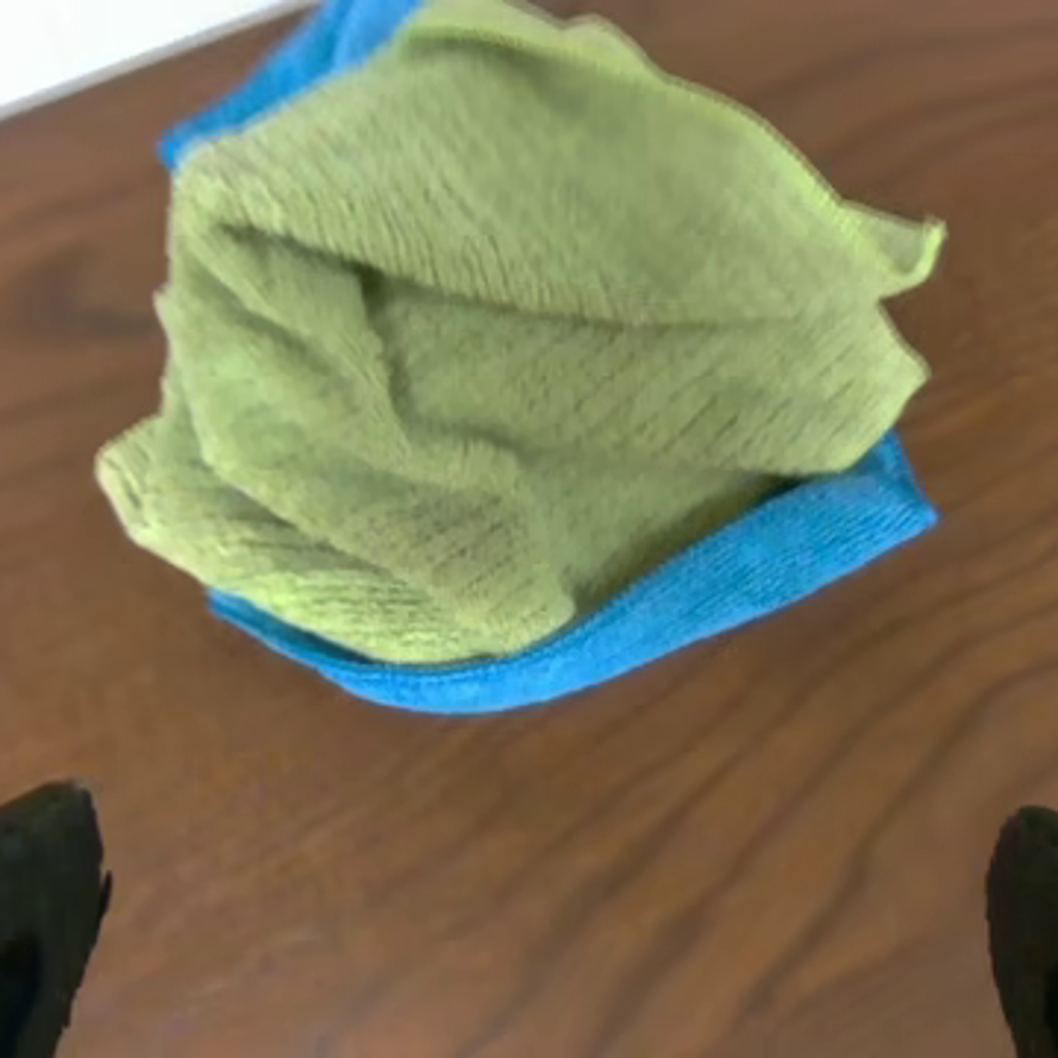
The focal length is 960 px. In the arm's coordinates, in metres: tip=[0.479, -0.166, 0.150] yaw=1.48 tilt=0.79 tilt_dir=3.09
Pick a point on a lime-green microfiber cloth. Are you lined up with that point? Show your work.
Lime-green microfiber cloth: pixel (521, 304)
Going straight down, the gripper lands at: (566, 880)
Error right in the picture ≈ -0.010 m
Error up in the picture ≈ 0.139 m
Picture right, in the arm's axes = (cos(yaw), sin(yaw)) = (cos(1.48), sin(1.48)) = (0.091, 0.996)
Picture up, in the arm's axes = (-sin(yaw), cos(yaw)) = (-0.996, 0.091)
Move = error right × picture right + error up × picture up = -0.010 × (0.091, 0.996) + 0.139 × (-0.996, 0.091) = (-0.139, 0.003) m
Target = tip + move = (0.479, -0.166) + (-0.139, 0.003) = (0.340, -0.163) m
Length of the move = √((-0.139)² + 0.003²) = 0.139 m
Lined up (within 0.02 m)? 0.139 ≥ 0.02, so no
